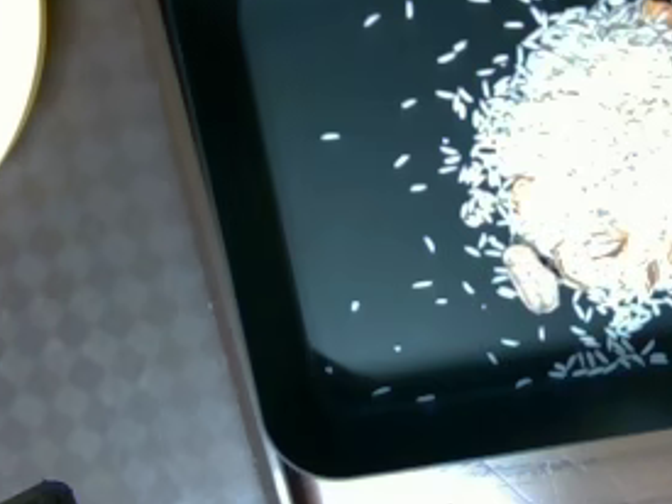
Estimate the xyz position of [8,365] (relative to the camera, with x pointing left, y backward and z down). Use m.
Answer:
(0.124, -0.328, 0.044)

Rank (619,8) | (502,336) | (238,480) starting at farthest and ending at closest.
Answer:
1. (238,480)
2. (502,336)
3. (619,8)

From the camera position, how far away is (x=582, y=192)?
0.28 metres

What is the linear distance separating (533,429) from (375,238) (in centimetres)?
9.1

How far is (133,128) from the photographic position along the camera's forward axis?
1.001 ft

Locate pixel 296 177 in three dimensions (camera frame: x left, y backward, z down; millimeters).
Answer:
(13, -297, -27)

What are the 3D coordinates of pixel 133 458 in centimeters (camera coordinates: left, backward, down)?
(7.7, -32.5, 8.1)

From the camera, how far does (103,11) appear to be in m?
0.30

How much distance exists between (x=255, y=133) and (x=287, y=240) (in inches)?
1.60

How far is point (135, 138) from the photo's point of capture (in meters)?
0.31

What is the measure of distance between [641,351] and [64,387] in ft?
0.73

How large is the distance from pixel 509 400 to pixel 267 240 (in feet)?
0.35

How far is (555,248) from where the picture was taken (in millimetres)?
282

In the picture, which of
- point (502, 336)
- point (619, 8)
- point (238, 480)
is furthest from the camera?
point (238, 480)

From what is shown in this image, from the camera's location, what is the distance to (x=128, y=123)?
1.001 ft

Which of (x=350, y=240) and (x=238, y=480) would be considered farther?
(x=238, y=480)

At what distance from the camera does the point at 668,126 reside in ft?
0.88

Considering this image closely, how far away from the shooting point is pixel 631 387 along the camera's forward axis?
0.28 meters

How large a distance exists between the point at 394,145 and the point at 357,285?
0.175 feet

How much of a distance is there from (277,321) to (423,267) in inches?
2.25

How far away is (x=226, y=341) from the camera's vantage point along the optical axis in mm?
310

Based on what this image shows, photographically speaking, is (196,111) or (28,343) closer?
(196,111)

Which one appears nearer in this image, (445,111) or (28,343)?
(445,111)
